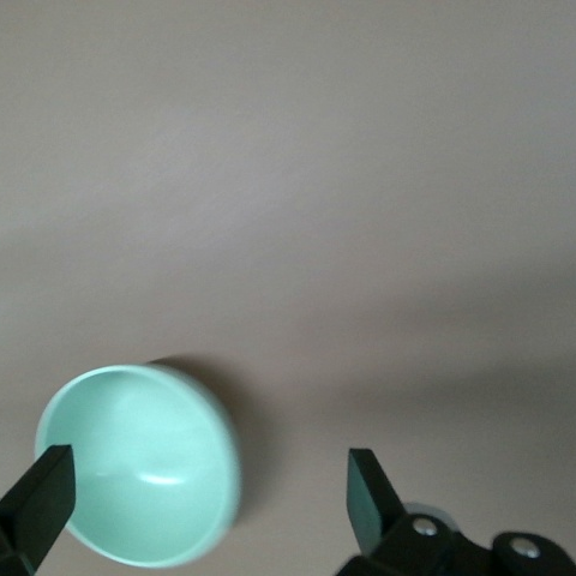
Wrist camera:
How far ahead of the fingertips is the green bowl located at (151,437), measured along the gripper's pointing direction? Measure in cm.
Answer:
16.2 centimetres
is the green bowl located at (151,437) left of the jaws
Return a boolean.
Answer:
True
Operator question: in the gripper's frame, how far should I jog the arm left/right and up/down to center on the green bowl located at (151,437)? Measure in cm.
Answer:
5.6 centimetres to the left, 6.5 centimetres down
